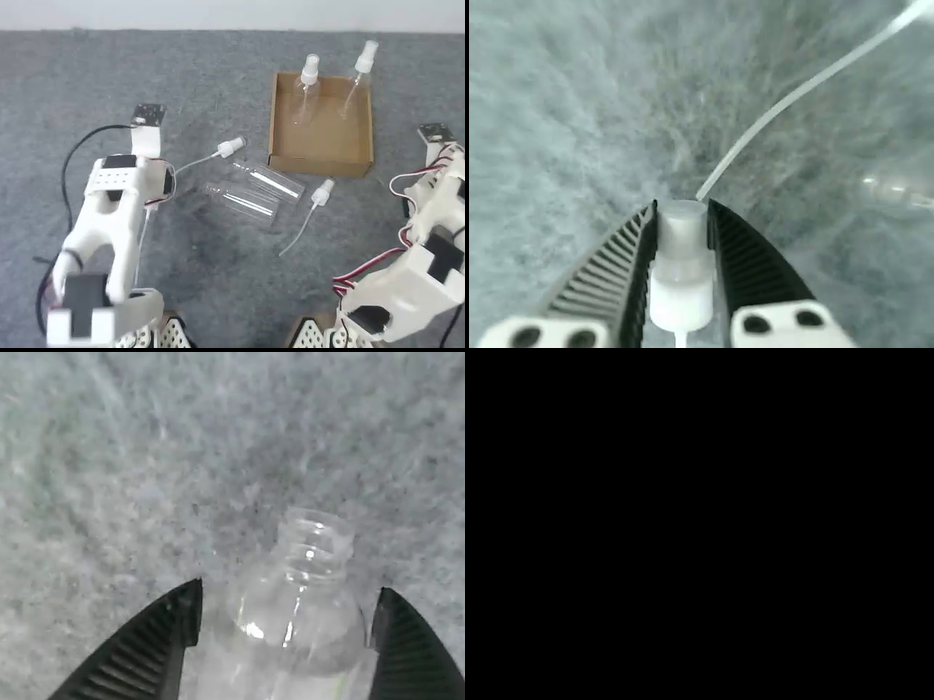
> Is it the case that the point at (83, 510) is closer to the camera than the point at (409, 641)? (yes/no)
No.
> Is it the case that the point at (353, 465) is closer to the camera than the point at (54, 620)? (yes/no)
Yes.
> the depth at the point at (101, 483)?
Roughly 12.3 centimetres.
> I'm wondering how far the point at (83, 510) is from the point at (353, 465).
Roughly 8.0 centimetres.
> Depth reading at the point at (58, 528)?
Roughly 12.9 centimetres.
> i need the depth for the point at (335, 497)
Roughly 12.2 centimetres.
